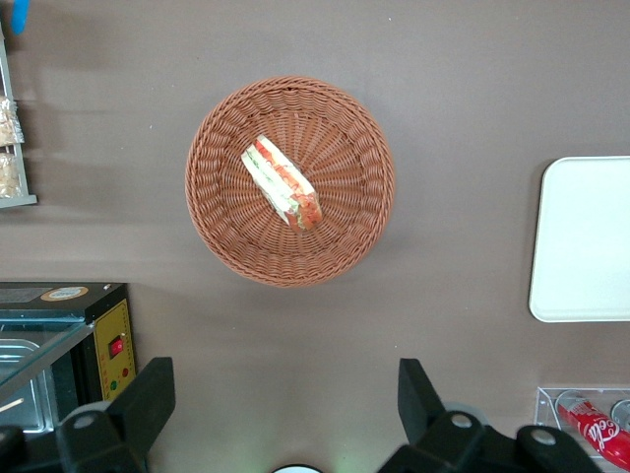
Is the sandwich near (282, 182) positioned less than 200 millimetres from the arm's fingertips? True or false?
false
